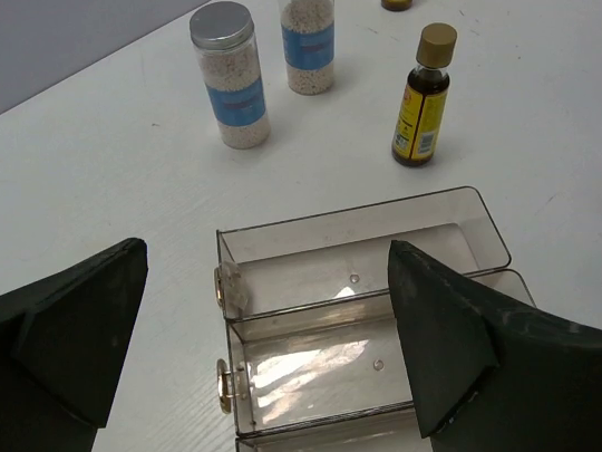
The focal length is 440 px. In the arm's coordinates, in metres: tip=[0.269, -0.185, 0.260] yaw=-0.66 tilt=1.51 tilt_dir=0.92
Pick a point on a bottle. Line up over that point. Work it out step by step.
Bottle: at (428, 79)
Going straight down, the gripper lands at: (301, 401)
Offset right in the image ~ 0.120 m
Offset up in the image ~ 0.231 m
Image right, in the arm's axes = (cos(yaw), sin(yaw)) = (cos(-0.66), sin(-0.66)) = (0.790, -0.613)
Image up, in the arm's axes = (-sin(yaw), cos(yaw)) = (0.613, 0.790)
Move = offset right * image right + offset up * image up = 0.120 * (0.790, -0.613) + 0.231 * (0.613, 0.790) = (0.236, 0.109) m
New position = tip + move = (0.269, -0.185) + (0.236, 0.109) = (0.505, -0.076) m
Distance to move = sqrt(0.236**2 + 0.109**2) = 0.260 m
Lined up to begin with (within 0.02 m)? 0.260 >= 0.02, so no
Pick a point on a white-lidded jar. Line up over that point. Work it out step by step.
White-lidded jar: at (223, 26)
Going straight down, the gripper lands at: (301, 401)
Offset right in the image ~ -0.056 m
Offset up in the image ~ 0.277 m
Image right, in the arm's axes = (cos(yaw), sin(yaw)) = (cos(-0.66), sin(-0.66)) = (0.790, -0.613)
Image up, in the arm's axes = (-sin(yaw), cos(yaw)) = (0.613, 0.790)
Move = offset right * image right + offset up * image up = -0.056 * (0.790, -0.613) + 0.277 * (0.613, 0.790) = (0.126, 0.253) m
New position = tip + move = (0.269, -0.185) + (0.126, 0.253) = (0.395, 0.068) m
Distance to move = sqrt(0.126**2 + 0.253**2) = 0.283 m
Lined up to begin with (within 0.02 m)? 0.283 >= 0.02, so no
